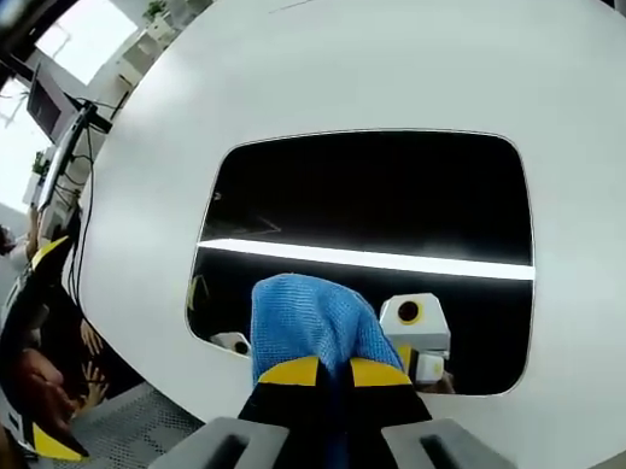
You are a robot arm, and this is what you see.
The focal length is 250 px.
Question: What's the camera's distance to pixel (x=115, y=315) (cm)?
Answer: 20.8 cm

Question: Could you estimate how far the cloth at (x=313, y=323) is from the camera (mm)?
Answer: 105 mm

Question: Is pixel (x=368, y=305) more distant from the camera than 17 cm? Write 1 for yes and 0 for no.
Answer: 0

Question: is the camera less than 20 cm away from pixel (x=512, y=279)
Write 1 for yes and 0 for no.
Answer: 1

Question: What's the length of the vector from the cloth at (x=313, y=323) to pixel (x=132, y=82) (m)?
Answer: 4.658 m

